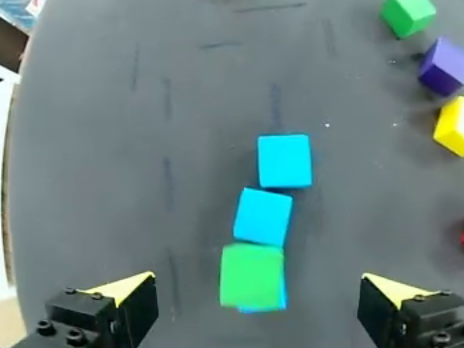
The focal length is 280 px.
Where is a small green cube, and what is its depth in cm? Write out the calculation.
Position in the image: (254, 274)
Edges: (220, 277), (283, 277)
Size in the image = 283 - 220 = 63 px
True size ≈ 3.1 cm
Distance from the camera = focal length × true size / size in the image = 280 × 3.1 / 63 = 13.8 cm
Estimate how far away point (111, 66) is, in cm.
21.6
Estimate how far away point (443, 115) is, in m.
0.176
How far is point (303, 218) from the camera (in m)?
0.188
